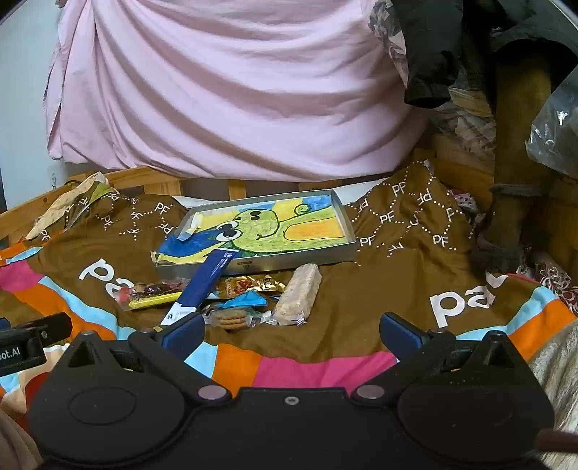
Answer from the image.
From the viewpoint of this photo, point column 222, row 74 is 57.0 cm away.
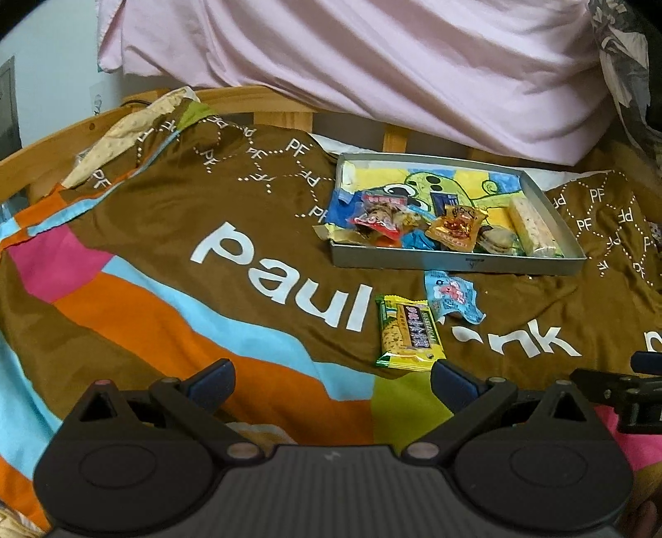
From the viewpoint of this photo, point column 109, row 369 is 14.8 cm away.
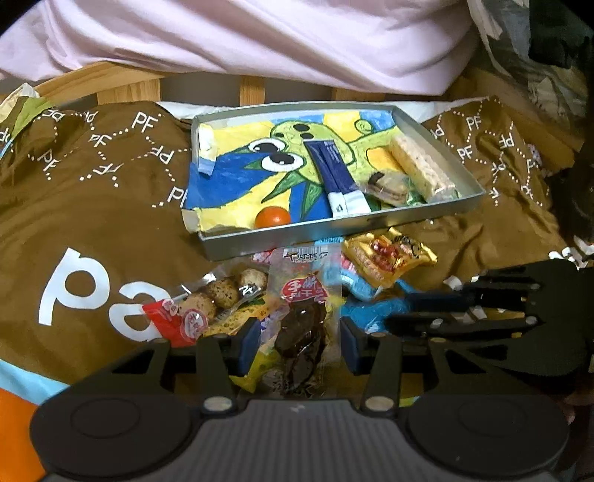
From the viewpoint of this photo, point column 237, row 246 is 23.1 cm away.
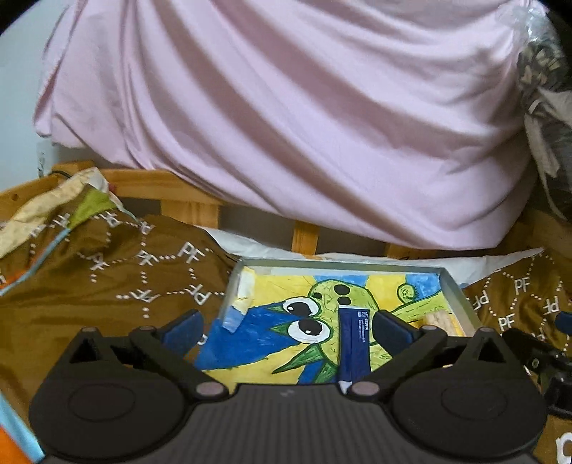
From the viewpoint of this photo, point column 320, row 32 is 36.1 cm away.
